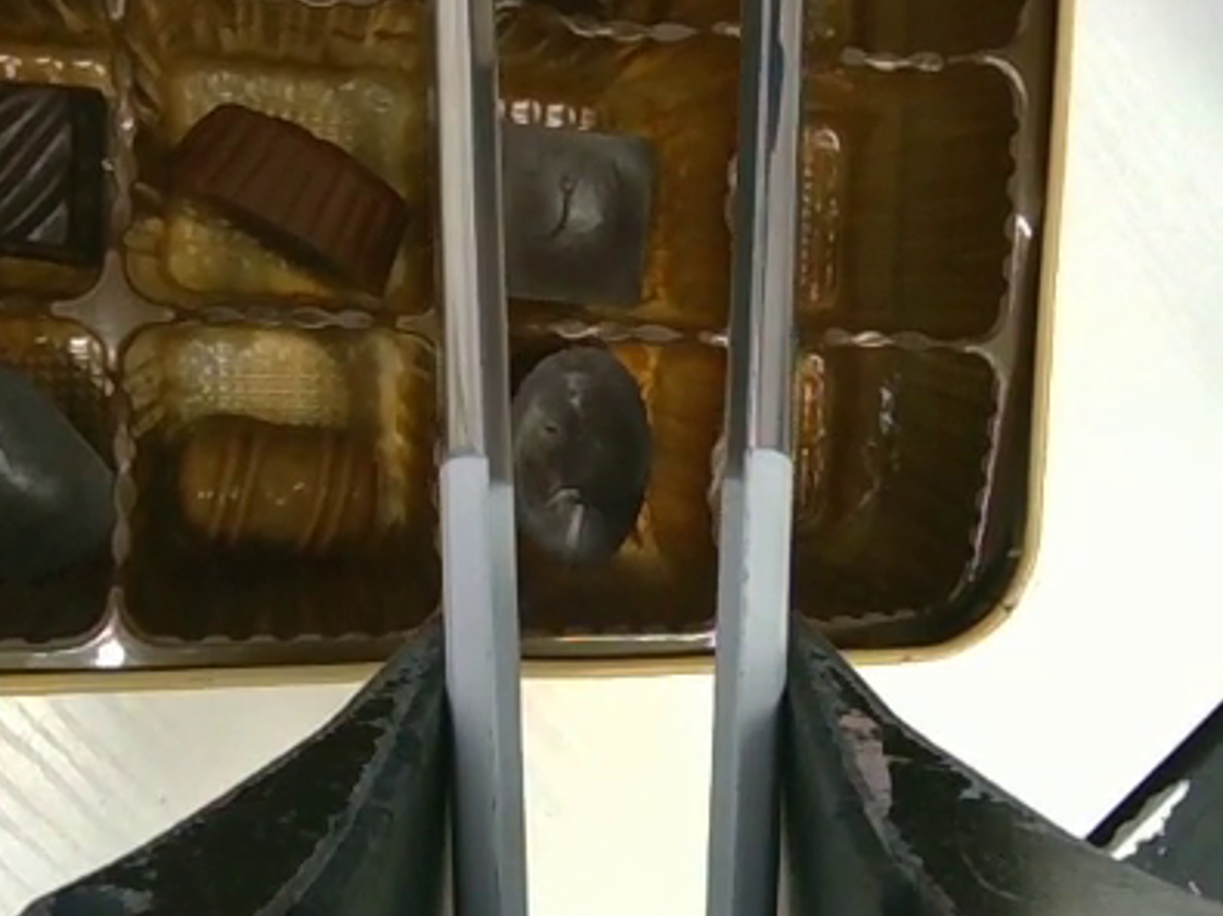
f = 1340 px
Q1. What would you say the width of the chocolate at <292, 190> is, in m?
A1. I'd say 0.017 metres.

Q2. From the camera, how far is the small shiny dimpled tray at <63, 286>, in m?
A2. Around 0.185 metres.

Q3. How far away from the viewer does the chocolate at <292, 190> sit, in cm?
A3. The depth is 19.3 centimetres.

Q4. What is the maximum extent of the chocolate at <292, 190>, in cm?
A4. I'd put the chocolate at <292, 190> at 3.3 centimetres.

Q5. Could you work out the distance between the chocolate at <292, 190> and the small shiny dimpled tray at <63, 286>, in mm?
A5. roughly 34 millimetres

